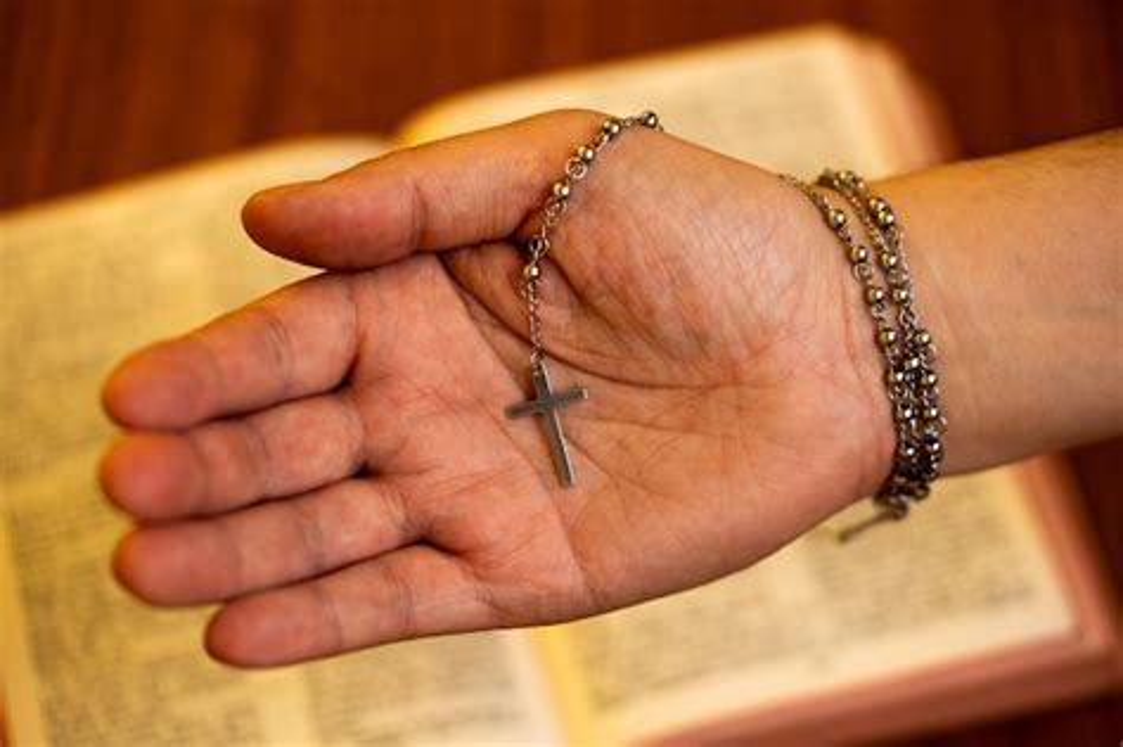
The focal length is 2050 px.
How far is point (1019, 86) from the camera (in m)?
0.544
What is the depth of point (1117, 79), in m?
0.542
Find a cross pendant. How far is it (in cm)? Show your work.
Location: (550, 418)
Edges: (538, 364), (569, 487)
Apparent size = √((569 - 538)² + (487 - 364)²) = 127 px
True size ≈ 2.5 cm
Distance = focal length × true size / apparent size = 2050 × 2.5 / 127 = 40.4 cm
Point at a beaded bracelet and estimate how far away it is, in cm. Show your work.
Location: (894, 342)
Edges: (851, 171), (918, 499)
Apparent size = √((918 - 851)² + (499 - 171)²) = 335 px
True size ≈ 6.7 cm
Distance = focal length × true size / apparent size = 2050 × 6.7 / 335 = 41.0 cm
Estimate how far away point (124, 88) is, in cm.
54.9
